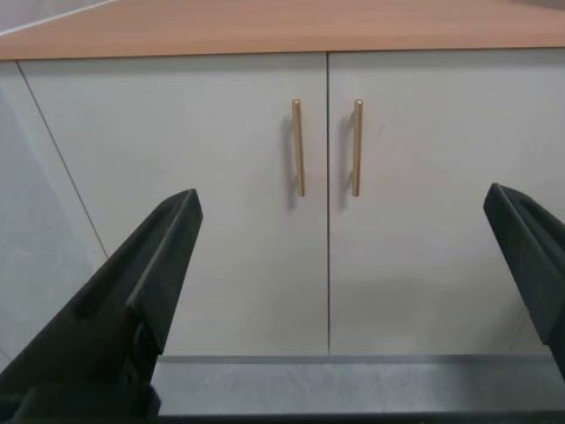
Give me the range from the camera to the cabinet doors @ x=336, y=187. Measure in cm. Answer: The cabinet doors @ x=336, y=187 sits about 59 centimeters away.
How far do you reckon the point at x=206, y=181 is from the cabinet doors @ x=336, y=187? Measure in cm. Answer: It comes to 20 centimeters.
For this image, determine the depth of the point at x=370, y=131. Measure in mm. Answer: I'd estimate 529 millimeters.
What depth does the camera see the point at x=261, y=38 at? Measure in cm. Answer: The point at x=261, y=38 sits about 47 centimeters away.
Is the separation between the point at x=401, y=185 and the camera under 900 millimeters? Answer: yes
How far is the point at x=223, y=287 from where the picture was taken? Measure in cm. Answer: 74 centimeters or so.
